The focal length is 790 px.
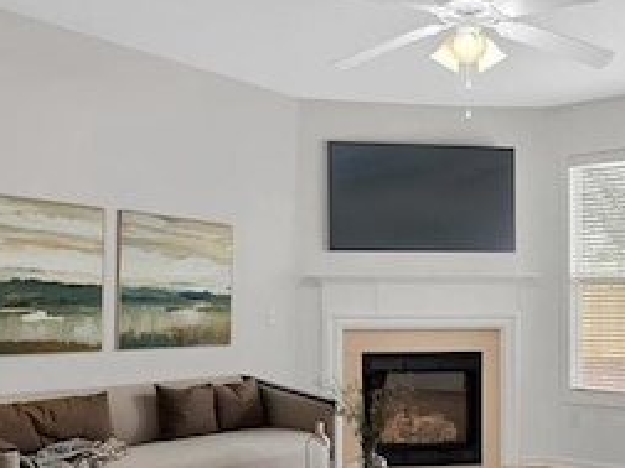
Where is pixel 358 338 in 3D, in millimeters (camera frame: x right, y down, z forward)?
(362, 795, 5933)

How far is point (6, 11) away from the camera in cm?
454

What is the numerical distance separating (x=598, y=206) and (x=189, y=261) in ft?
9.83

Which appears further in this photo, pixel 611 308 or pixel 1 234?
pixel 611 308

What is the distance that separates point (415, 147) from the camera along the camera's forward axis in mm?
5987

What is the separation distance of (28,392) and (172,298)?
1.07 metres

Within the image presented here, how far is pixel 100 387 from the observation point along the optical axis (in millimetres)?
4809

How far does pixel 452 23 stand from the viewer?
369 centimetres

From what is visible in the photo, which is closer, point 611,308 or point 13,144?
point 13,144

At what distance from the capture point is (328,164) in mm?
6009

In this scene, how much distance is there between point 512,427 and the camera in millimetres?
5750

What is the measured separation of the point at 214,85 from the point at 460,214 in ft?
6.49

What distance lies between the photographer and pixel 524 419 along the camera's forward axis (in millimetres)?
5852

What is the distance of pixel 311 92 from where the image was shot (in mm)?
5908

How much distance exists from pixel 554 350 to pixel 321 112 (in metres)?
2.54

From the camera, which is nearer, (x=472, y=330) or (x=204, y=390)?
(x=204, y=390)

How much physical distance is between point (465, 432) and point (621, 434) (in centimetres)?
117

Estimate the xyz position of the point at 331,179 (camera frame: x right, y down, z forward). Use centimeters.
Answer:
(16, -39, 599)

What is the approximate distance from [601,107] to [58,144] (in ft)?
12.2

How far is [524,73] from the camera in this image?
5.20 m

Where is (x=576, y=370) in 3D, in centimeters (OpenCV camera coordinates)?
(203, 104, 579)
